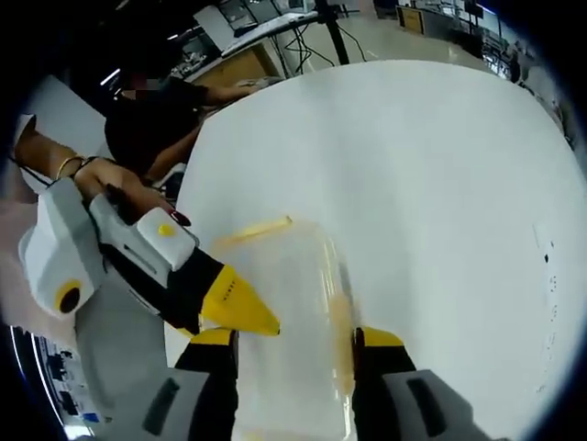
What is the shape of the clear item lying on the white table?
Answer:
The clear item is roughly rectangular with rounded corners.
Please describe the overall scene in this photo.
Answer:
The photo shows a wide-angle view of a white table with a clear, rounded rectangular item near the gripper's yellow-tipped jaws. On the left, a hand is beside a white and black device with a yellow tip, and a person in dark clothing is seated at the table. The background appears to be an indoor workspace with desks and cables.
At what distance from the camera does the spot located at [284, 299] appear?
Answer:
about 19.2 cm
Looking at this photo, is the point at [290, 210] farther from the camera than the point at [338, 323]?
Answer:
yes
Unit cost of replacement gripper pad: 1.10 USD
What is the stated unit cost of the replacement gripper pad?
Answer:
The stated unit cost of the replacement gripper pad is 1.10 USD.
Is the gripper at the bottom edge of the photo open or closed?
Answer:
The gripper is open.
